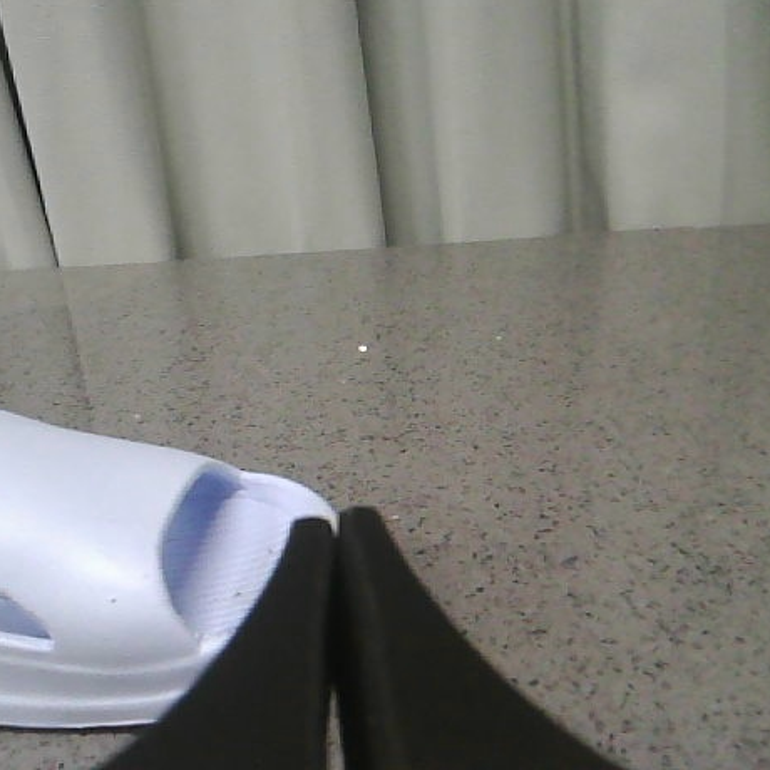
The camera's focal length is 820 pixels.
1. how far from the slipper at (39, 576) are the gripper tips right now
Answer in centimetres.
12.2 centimeters.
